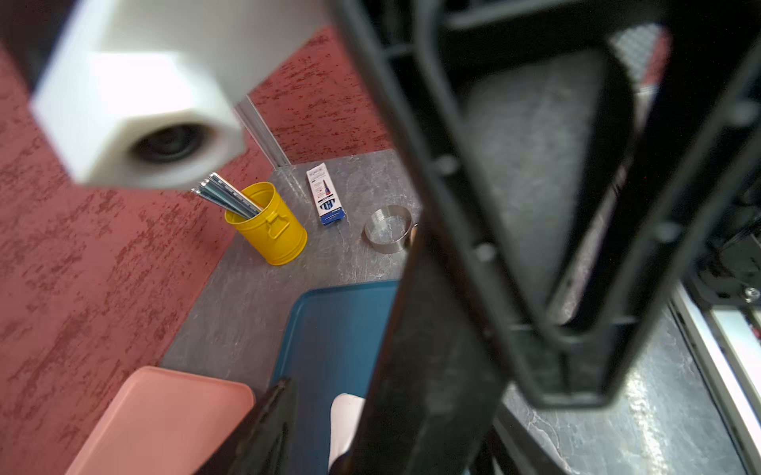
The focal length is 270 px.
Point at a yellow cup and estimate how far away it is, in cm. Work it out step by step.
Pixel: (273, 231)
Edge pixels: (250, 243), (286, 206)
Apparent size = sqrt((286 - 250)^2 + (243 - 206)^2) = 52 px
Actual size ≈ 8.3 cm
Depth = focal length * actual size / apparent size = 270 * 8.3 / 52 = 43.1 cm
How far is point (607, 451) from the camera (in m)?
0.24
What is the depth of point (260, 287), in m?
0.48
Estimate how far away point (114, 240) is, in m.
0.42
